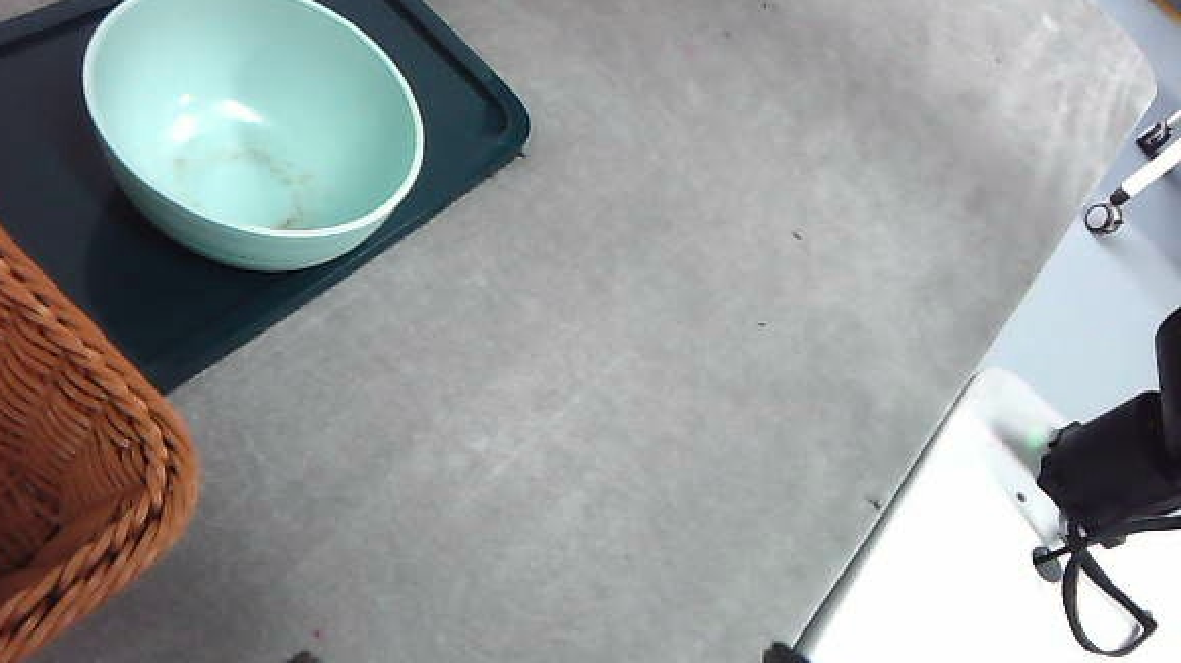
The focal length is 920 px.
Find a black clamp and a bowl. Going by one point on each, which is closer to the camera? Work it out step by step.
Black clamp: pixel (1112, 485), depth ≈ 46.9 cm
Bowl: pixel (253, 118), depth ≈ 39.7 cm
Depths: 39.7 < 46.9
Closer: bowl
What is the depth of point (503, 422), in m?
0.395
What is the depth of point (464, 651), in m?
0.347
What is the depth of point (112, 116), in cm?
33.6
